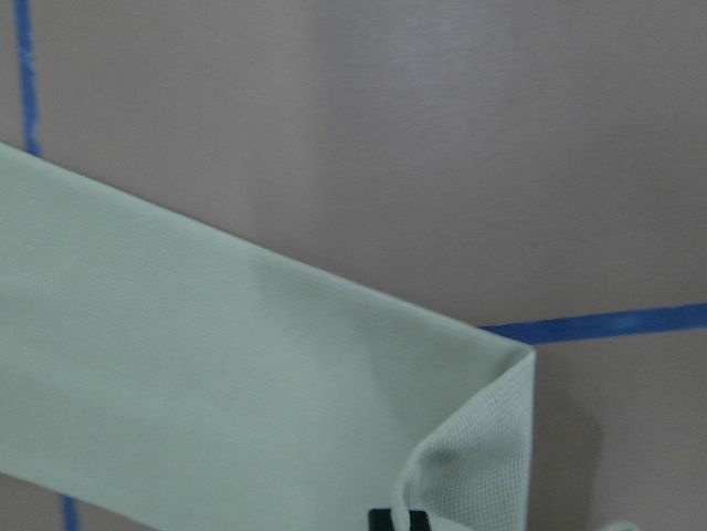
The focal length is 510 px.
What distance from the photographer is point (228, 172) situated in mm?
279

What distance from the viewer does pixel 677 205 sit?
0.728ft

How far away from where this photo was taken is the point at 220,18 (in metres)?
0.283

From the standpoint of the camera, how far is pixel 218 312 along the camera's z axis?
0.879ft

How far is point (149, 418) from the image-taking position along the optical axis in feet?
0.901

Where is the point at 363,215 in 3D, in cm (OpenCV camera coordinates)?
(0.5, -2.5, 25.9)

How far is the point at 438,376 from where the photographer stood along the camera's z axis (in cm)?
24.3

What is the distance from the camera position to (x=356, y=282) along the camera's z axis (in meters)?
0.259

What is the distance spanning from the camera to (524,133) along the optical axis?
239 millimetres

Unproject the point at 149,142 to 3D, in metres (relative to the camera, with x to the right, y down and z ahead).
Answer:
(-0.118, -0.070, 0.293)

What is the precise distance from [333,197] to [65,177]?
0.160 metres

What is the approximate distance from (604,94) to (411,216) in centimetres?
10.2

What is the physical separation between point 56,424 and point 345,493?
17.0 cm

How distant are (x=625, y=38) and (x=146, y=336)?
0.910ft

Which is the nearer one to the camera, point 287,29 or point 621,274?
point 621,274

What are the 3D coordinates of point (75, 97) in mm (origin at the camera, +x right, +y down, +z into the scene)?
(-168, -100, 307)

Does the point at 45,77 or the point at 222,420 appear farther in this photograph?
the point at 45,77

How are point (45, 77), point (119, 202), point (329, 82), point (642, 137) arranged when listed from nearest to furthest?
point (642, 137) → point (329, 82) → point (119, 202) → point (45, 77)

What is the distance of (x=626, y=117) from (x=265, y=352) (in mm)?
204

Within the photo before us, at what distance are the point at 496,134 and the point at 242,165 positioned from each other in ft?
0.437

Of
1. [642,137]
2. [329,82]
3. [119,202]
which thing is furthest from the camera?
[119,202]

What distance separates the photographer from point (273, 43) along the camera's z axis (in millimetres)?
275

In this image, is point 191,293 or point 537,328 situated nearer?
point 537,328
